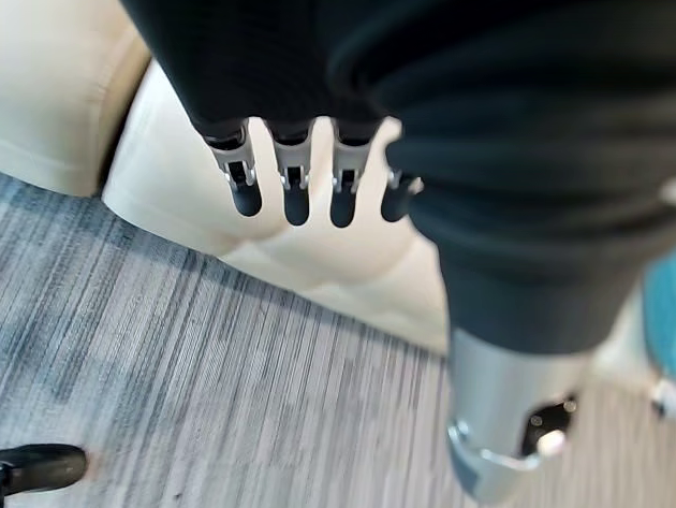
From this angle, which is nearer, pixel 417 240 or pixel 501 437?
pixel 501 437

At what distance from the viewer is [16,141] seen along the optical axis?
34.7 cm

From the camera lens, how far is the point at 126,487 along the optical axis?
0.542 metres

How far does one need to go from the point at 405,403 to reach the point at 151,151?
93.8 centimetres

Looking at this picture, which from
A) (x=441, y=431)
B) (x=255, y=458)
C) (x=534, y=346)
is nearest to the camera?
(x=534, y=346)

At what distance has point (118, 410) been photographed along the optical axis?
55.4 centimetres

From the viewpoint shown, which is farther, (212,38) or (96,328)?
(96,328)

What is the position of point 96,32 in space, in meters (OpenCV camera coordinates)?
(-0.193, -0.176, 0.281)

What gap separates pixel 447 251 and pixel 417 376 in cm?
108.2

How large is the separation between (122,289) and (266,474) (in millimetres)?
474

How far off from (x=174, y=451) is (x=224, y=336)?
0.713ft

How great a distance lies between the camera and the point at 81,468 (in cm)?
50.7

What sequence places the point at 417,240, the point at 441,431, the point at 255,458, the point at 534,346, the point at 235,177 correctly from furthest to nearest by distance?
1. the point at 441,431
2. the point at 255,458
3. the point at 417,240
4. the point at 235,177
5. the point at 534,346

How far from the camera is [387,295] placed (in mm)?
605

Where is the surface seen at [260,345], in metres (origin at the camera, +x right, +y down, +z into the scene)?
(-0.172, 0.201, 0.728)

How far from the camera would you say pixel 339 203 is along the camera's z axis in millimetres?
180

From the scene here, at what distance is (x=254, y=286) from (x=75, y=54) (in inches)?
20.40

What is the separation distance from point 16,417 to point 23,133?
0.417 metres

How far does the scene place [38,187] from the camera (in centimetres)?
55.0

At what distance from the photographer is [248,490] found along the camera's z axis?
662 millimetres

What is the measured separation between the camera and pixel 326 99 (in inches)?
3.10

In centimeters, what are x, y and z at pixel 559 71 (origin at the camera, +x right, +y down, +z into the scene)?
(2.9, -2.4, 4.5)

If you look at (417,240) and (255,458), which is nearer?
(417,240)
